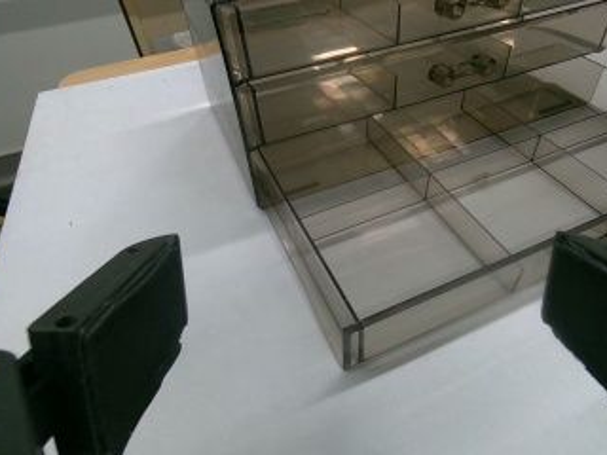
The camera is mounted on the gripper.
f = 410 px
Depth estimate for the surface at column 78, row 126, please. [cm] 31 cm.
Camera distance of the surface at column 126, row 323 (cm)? 7 cm.
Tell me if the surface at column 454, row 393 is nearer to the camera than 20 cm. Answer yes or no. Yes.
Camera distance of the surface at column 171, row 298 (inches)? 3 in.
